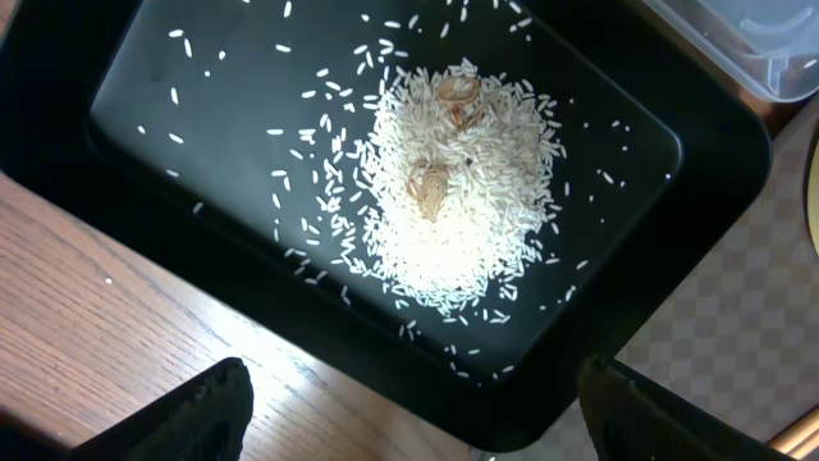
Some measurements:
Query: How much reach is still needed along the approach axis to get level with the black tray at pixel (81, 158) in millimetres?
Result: 114 mm
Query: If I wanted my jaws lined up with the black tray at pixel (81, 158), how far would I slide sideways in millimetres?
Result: left 152 mm
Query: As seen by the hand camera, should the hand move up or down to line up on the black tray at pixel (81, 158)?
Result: up
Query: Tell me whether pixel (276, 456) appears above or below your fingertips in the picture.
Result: below
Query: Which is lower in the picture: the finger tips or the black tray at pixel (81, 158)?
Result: the finger tips
